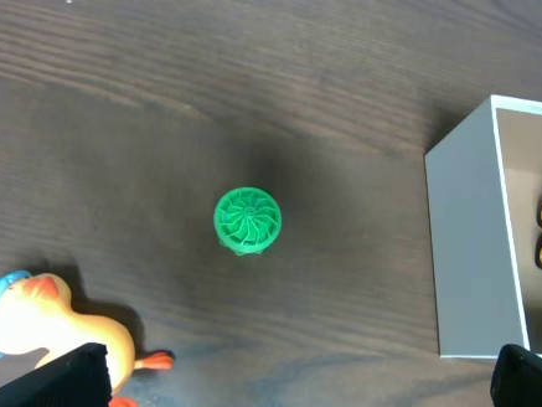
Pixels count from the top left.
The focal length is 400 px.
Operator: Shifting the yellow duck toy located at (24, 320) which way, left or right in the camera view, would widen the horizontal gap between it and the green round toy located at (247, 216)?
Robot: left
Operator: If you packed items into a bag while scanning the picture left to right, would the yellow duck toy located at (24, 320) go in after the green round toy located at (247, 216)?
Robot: no
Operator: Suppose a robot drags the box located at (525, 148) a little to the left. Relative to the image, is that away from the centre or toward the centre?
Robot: toward the centre
